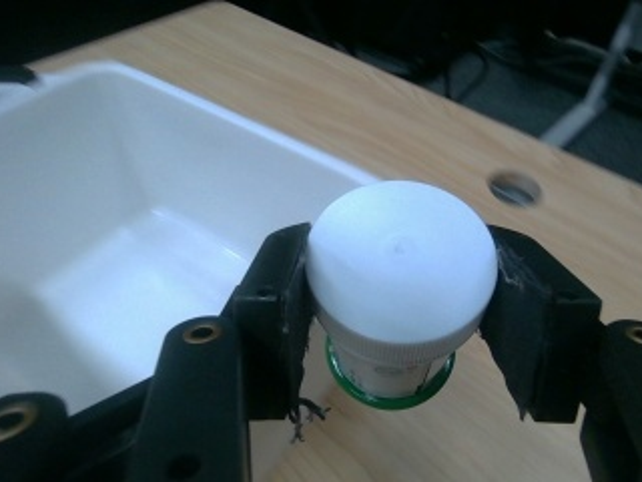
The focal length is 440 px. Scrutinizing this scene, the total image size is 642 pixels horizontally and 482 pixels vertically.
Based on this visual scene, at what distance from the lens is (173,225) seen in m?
0.369

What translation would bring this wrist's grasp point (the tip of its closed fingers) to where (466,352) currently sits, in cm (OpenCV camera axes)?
(8.1, 6.9, 17.7)

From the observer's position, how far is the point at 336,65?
55.0cm

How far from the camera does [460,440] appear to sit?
0.252 meters

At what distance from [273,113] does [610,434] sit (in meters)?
0.463

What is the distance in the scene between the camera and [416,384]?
10.0cm

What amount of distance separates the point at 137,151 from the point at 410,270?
30.7cm

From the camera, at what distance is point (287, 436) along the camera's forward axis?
0.805 ft

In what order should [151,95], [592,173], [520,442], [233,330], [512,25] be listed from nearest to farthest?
[233,330]
[520,442]
[151,95]
[592,173]
[512,25]

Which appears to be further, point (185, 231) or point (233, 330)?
point (185, 231)

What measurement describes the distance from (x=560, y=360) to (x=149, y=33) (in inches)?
26.84

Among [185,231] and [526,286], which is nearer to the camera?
[526,286]

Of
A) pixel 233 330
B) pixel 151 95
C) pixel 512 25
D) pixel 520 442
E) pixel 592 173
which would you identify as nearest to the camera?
pixel 233 330

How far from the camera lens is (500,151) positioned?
43.1cm

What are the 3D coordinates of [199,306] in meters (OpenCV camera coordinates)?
(-0.086, 0.046, 0.318)

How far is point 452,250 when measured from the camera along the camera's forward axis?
80 millimetres

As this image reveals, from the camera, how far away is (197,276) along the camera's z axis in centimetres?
33.6

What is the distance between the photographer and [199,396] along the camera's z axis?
5.6 centimetres

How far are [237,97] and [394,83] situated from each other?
0.186 metres

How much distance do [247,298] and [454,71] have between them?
1.937m

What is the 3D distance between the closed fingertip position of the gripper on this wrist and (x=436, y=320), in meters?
0.038

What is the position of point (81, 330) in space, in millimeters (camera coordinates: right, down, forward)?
(-163, 61, 309)

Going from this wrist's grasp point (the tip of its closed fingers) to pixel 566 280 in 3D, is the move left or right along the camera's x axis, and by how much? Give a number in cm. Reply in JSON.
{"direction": "right", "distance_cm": 2.5}

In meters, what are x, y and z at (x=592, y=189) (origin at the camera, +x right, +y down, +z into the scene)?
(0.255, -0.048, 0.390)

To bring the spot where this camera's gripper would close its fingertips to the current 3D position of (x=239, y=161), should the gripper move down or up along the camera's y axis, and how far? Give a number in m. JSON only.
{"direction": "up", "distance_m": 0.056}

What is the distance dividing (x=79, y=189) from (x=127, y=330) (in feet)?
0.346

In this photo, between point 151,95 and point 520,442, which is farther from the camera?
point 151,95
